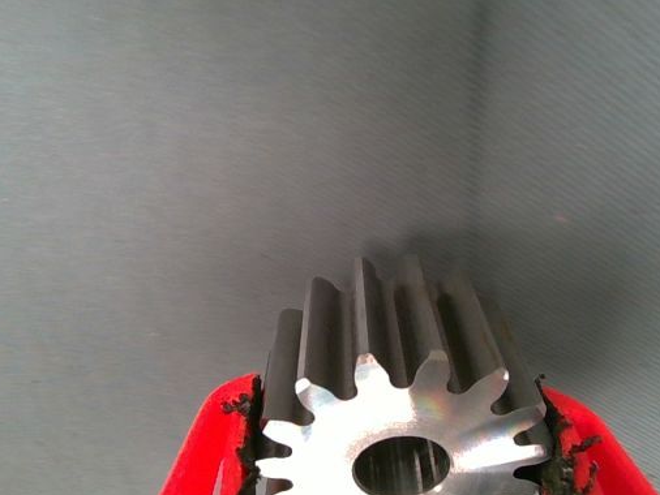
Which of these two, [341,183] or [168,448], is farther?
[168,448]

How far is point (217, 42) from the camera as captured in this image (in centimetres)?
9.4

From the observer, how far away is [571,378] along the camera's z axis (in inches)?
5.02

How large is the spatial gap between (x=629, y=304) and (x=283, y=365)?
8.4 centimetres

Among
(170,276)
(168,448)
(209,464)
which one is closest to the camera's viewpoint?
(209,464)

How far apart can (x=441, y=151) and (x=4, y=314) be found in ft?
0.38

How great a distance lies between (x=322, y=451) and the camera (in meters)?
0.08

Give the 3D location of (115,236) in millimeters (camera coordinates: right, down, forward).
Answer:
(-48, -2, 116)

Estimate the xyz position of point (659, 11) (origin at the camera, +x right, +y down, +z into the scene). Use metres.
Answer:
(0.058, -0.041, 0.089)

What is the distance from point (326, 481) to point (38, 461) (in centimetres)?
12.4

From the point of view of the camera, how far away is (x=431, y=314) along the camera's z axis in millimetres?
81

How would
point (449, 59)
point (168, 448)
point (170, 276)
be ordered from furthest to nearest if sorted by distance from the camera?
point (168, 448), point (170, 276), point (449, 59)

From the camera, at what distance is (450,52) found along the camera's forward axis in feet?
0.31

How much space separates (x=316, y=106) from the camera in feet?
0.32

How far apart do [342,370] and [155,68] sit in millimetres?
65

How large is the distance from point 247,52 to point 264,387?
2.40 inches

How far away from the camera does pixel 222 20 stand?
0.304 feet

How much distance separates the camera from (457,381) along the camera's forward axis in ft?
0.25

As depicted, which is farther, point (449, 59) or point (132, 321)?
point (132, 321)

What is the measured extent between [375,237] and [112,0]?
0.216 ft

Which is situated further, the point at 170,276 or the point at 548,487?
the point at 170,276

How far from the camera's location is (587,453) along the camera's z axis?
0.07 m

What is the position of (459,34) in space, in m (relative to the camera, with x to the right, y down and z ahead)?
(0.023, -0.038, 0.092)
